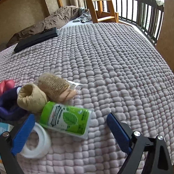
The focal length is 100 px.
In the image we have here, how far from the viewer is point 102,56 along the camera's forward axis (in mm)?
182

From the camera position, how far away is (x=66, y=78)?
0.157 meters

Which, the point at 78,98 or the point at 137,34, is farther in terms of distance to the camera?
the point at 137,34

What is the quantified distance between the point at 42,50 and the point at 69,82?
146mm

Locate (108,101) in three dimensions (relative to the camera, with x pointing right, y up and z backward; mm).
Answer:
(31, -20, -131)

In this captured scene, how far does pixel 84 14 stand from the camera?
132.5 cm

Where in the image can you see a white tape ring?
(36, 141)

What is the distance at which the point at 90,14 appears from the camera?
34.55 inches

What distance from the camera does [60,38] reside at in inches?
9.52

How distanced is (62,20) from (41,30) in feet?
1.448

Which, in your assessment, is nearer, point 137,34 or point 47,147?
point 47,147

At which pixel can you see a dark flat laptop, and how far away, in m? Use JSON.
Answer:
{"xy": [36, 38], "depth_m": 0.242}

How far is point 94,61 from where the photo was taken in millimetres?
177

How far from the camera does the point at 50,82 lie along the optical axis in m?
0.130

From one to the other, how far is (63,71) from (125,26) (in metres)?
0.284

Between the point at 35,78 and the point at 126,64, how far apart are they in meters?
0.177

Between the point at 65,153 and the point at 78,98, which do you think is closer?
the point at 65,153

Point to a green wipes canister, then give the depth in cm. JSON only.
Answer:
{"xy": [67, 119], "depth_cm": 10.0}

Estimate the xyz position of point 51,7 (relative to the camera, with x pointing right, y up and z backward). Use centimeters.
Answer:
(-72.3, 186.3, -154.5)

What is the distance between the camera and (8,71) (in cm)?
19.1
